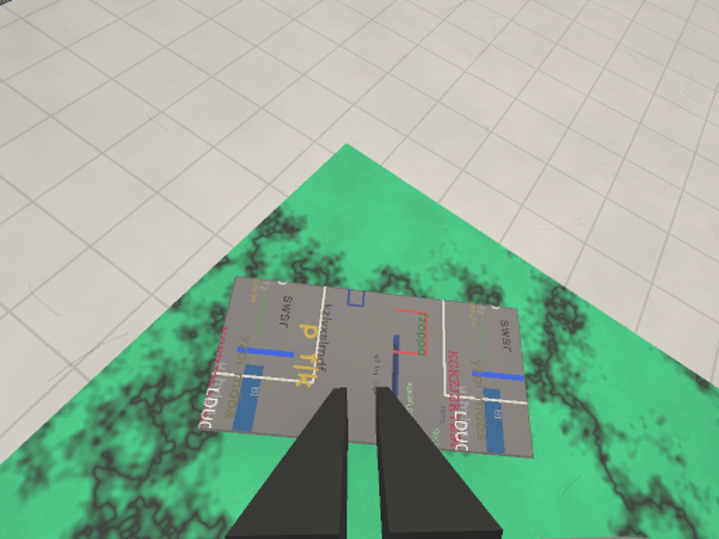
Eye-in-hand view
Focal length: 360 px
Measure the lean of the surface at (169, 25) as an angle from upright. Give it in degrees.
90

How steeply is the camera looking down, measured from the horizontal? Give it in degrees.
65

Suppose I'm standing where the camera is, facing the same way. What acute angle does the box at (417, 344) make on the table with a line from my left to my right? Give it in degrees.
5

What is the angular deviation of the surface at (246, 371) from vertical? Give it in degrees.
90

